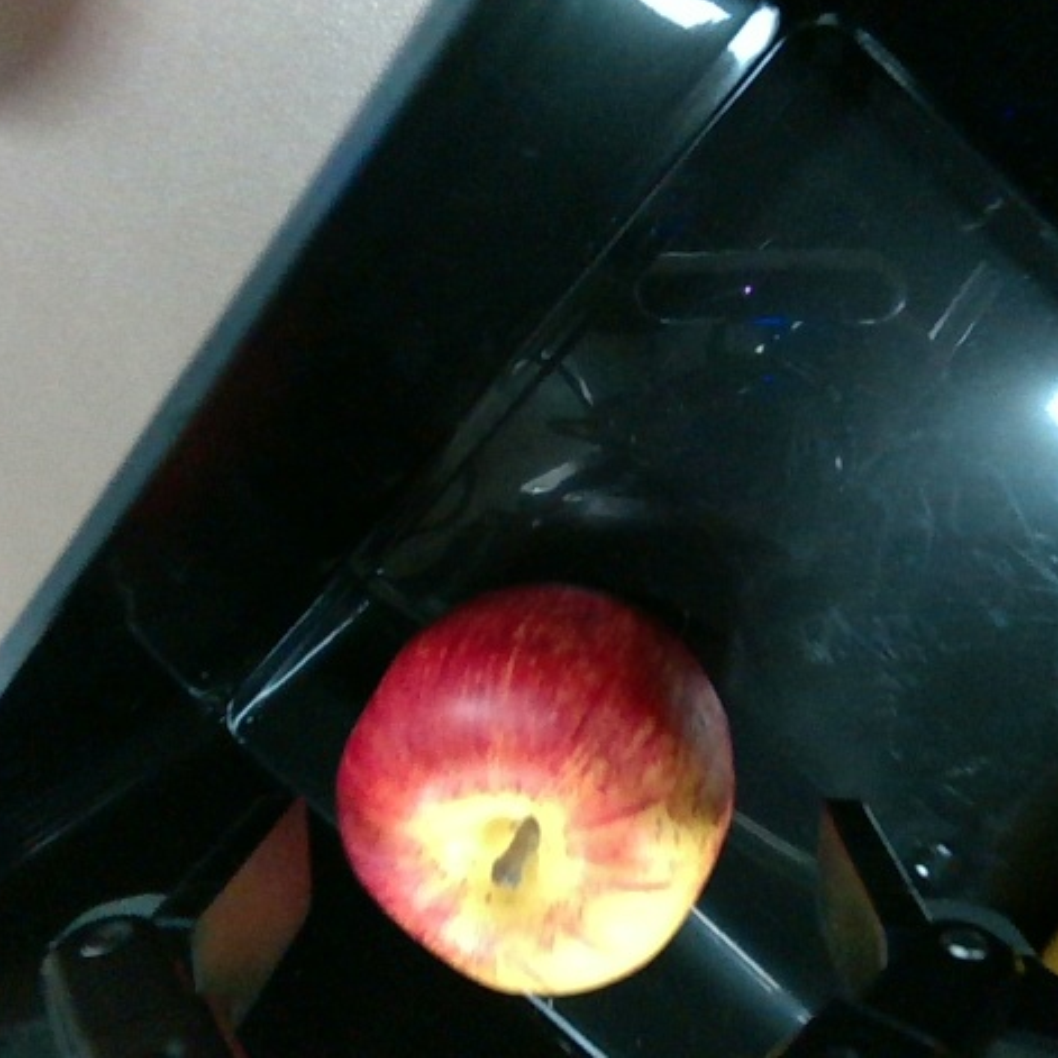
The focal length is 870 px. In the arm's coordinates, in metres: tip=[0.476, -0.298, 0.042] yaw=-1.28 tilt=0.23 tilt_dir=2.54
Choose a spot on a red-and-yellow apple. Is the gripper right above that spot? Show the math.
Red-and-yellow apple: at (535, 785)
Where the gripper would land: (563, 857)
Gap right in the picture ≈ 0.001 m
Gap up in the picture ≈ 0.027 m
Picture right, in the arm's axes = (cos(yaw), sin(yaw)) = (cos(-1.28), sin(-1.28)) = (0.287, -0.958)
Picture up, in the arm's axes = (-sin(yaw), cos(yaw)) = (0.958, 0.287)
Move = gap right × picture right + gap up × picture up = 0.001 × (0.287, -0.958) + 0.027 × (0.958, 0.287) = (0.026, 0.007) m
Goal = tip + move = (0.476, -0.298) + (0.026, 0.007) = (0.502, -0.291) m
Distance to move = √(0.026² + 0.007²) = 0.027 m
Lined up (within 0.02 m)? 0.027 ≥ 0.02, so no
